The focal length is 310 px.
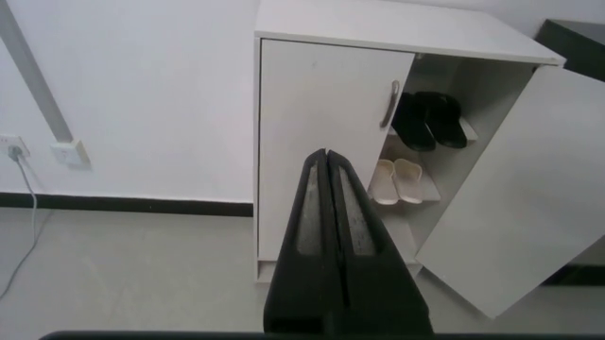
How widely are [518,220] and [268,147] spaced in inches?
22.88

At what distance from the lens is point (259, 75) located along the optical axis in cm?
49.6

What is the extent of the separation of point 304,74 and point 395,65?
0.498 feet

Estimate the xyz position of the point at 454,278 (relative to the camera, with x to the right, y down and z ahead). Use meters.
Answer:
(0.441, 0.304, 0.890)

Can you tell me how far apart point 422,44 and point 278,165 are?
1.111 ft

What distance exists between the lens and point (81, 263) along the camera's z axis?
1.011 meters

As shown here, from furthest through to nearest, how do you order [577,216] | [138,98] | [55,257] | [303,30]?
[55,257]
[138,98]
[577,216]
[303,30]

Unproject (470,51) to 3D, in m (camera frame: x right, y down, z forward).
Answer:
(0.275, -0.199, 0.502)

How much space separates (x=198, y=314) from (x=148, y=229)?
381mm

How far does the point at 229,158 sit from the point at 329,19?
0.604 meters

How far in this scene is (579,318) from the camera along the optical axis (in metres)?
1.081

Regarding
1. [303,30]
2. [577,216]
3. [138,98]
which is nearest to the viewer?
[303,30]

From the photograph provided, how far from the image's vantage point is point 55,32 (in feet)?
2.405

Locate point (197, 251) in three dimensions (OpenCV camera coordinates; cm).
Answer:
(-36.5, 27.4, 107.8)

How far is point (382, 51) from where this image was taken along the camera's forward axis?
0.494 meters

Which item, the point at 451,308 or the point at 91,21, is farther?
the point at 451,308

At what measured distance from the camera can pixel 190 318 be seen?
2.998 ft

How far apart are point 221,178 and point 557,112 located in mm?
914

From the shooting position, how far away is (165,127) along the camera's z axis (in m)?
0.922

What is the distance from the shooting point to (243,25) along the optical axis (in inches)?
28.74

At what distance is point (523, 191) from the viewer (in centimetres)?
65.7

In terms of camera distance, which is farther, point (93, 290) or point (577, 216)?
point (93, 290)

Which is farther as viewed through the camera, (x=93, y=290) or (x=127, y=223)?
(x=127, y=223)
